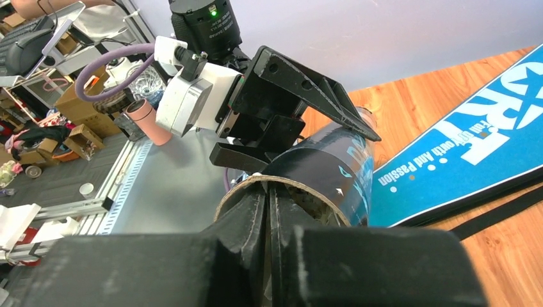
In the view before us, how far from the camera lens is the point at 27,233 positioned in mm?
747

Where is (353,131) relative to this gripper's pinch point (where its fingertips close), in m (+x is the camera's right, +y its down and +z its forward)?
(0.079, -0.036, 0.088)

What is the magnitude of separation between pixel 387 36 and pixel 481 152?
0.340m

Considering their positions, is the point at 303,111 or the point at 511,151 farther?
the point at 511,151

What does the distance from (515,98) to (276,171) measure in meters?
0.591

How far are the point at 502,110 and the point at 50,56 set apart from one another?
3.094 feet

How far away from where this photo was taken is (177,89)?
198 mm

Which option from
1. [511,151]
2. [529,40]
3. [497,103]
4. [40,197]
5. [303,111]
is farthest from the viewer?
[40,197]

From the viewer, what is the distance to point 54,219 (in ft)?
2.456

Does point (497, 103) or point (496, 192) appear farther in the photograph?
point (497, 103)

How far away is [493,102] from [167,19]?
699mm

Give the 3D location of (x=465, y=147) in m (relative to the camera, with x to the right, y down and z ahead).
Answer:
(0.339, -0.008, 0.467)

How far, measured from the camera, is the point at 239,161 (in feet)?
0.847

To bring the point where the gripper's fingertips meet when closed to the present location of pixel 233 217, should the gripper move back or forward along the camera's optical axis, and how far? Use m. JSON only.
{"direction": "back", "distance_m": 0.058}

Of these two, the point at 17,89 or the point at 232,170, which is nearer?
the point at 232,170

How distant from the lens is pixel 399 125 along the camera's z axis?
0.568 m

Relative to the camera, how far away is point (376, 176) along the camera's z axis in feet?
1.596

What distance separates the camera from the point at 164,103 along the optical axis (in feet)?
0.661

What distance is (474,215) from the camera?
406 mm

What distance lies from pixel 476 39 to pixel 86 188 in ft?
5.721

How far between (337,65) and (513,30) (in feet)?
1.272

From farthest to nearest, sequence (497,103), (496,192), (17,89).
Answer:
(17,89) > (497,103) > (496,192)

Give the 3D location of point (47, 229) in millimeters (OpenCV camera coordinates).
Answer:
(-600, 210, 738)

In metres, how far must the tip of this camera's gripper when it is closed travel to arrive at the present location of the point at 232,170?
0.509

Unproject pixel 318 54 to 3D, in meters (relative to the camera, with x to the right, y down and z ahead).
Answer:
(0.125, -0.245, 0.686)

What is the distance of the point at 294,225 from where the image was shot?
0.083m

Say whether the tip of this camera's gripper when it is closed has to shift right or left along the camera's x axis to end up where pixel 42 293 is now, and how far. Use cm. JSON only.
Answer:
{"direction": "left", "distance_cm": 1.9}
